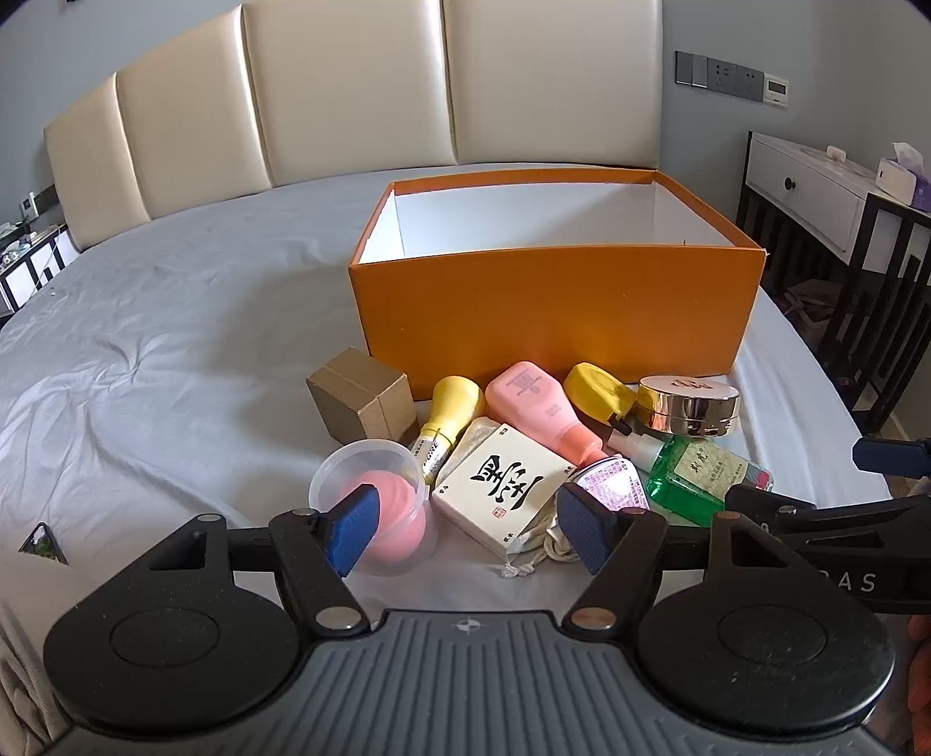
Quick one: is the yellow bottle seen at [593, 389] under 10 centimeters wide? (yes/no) Yes.
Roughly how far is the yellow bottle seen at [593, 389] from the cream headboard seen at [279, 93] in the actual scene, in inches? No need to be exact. ~39 inches.
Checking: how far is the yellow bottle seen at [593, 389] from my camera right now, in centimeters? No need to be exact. ~28 centimeters.
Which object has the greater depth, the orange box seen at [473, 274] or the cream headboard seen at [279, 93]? The cream headboard.
